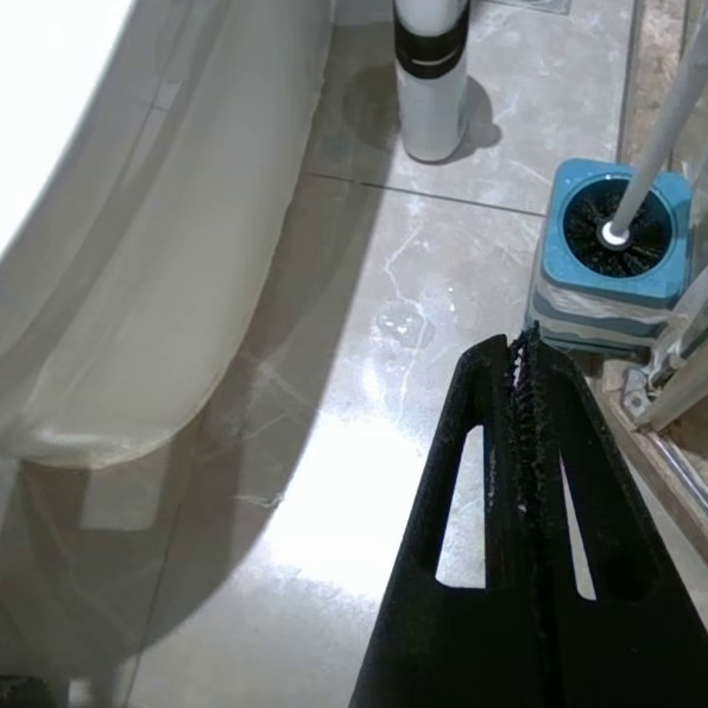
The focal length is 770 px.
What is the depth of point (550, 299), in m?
0.549
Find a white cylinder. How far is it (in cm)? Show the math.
Location: (442, 92)
Endpoints: (397, 66), (465, 66)
Size in pixels = 465 − 397 = 68 px
Actual size ≈ 5.3 cm
Depth = focal length × actual size / size in pixels = 770 × 5.3 / 68 = 60.0 cm
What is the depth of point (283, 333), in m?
0.690
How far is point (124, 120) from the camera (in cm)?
33.2
